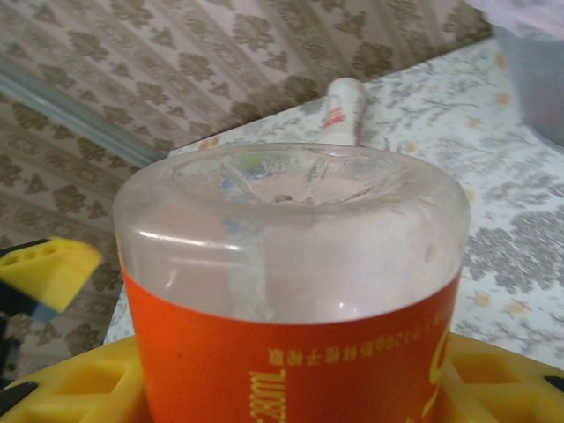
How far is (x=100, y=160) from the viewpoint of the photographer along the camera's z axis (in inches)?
32.98

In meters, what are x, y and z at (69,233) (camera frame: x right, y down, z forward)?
(-0.481, 0.051, 0.762)

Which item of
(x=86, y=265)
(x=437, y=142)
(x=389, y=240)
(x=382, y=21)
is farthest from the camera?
(x=382, y=21)

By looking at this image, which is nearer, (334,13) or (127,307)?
(334,13)

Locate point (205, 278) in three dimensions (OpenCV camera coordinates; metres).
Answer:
(-0.011, 0.009, 0.047)

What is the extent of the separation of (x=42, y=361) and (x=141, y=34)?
664 mm

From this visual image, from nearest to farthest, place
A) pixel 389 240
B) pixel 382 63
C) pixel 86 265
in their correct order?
pixel 389 240 → pixel 86 265 → pixel 382 63

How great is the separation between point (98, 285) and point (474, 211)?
788 millimetres

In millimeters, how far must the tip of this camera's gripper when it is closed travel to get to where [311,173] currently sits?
47

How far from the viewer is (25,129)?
721 millimetres

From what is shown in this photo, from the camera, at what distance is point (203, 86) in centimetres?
66.7

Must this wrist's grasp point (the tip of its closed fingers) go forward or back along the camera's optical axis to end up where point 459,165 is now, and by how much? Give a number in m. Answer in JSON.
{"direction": "forward", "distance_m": 0.320}

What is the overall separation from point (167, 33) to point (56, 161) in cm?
41.5

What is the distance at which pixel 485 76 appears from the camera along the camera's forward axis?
440mm

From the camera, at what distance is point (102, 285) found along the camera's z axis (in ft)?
2.638

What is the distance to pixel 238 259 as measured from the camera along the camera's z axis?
4.7 centimetres

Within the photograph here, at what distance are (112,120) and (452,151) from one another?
2.441 ft

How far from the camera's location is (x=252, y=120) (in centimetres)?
73.9

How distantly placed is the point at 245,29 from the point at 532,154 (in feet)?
1.420

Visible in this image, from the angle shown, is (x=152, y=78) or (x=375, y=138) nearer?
(x=375, y=138)

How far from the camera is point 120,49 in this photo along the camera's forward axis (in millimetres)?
611

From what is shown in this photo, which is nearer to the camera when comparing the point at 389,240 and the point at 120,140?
the point at 389,240

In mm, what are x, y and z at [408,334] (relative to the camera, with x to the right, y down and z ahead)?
(17, 17, 47)

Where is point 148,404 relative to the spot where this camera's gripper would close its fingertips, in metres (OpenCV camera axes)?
(-0.025, -0.002, -0.034)

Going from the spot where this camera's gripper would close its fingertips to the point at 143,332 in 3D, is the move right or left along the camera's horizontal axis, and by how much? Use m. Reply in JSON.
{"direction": "left", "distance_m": 0.023}

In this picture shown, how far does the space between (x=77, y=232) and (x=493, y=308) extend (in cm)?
81.0

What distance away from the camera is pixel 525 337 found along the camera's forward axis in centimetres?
30.9
